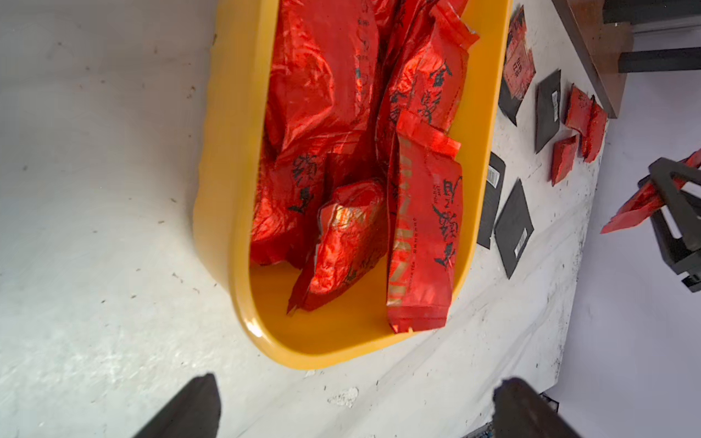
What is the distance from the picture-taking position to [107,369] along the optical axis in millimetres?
162

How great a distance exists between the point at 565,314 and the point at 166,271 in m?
0.73

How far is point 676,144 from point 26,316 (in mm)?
898

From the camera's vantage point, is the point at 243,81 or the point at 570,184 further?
the point at 570,184

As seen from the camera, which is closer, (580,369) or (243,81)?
(243,81)

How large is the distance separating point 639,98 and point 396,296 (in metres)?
0.80

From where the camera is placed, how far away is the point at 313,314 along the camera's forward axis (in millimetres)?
187

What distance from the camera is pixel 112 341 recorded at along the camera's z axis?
0.16 m

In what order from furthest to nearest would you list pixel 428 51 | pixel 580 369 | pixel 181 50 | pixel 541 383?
pixel 580 369 > pixel 541 383 > pixel 428 51 > pixel 181 50

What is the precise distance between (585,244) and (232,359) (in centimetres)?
75.9

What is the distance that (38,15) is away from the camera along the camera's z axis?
124mm

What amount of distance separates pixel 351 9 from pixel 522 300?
464 mm

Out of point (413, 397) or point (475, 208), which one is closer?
point (475, 208)

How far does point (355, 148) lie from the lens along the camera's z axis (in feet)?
0.66

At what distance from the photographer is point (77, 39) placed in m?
0.13

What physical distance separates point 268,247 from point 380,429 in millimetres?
212

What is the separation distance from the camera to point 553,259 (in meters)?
0.58

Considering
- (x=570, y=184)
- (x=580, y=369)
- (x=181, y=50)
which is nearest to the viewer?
(x=181, y=50)

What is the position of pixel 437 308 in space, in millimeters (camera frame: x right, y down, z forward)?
(47, 44, 203)

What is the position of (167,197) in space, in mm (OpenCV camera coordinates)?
(-80, -9, 164)

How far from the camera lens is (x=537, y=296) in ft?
1.81

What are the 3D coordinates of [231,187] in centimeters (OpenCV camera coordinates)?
(-3.8, -1.0, 11.9)

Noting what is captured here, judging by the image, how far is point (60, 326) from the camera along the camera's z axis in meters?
0.15
